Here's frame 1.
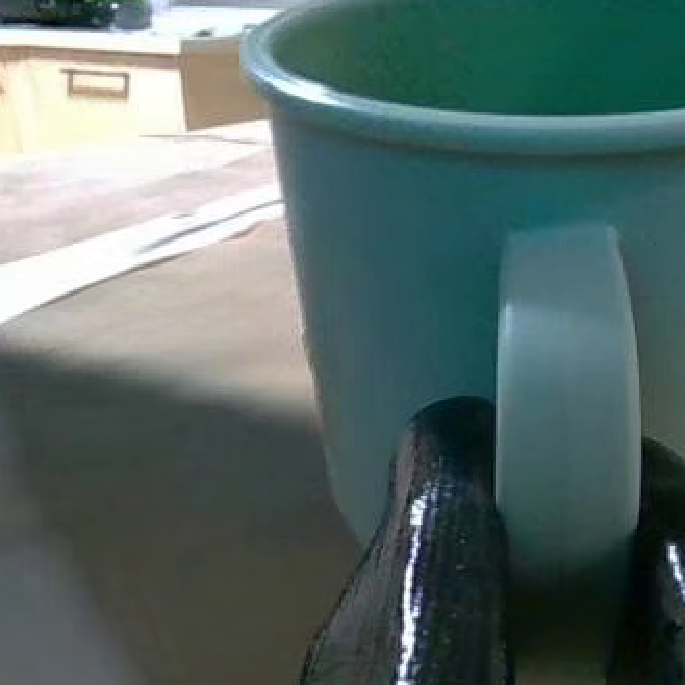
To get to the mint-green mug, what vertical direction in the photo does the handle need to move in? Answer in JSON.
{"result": "up"}

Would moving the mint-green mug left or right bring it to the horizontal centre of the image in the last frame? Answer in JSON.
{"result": "left"}

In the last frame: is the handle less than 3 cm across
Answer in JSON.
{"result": true}

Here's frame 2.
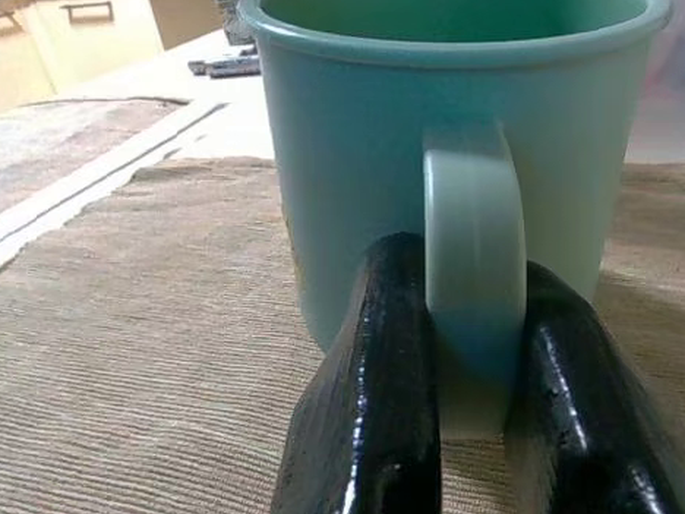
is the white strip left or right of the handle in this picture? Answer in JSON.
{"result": "left"}

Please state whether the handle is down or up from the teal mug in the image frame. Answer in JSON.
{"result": "down"}

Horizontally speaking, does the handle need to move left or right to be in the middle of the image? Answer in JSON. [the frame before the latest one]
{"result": "left"}

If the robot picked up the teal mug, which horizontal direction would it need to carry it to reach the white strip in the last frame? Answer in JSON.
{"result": "left"}

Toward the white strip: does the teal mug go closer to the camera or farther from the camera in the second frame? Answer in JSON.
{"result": "farther"}

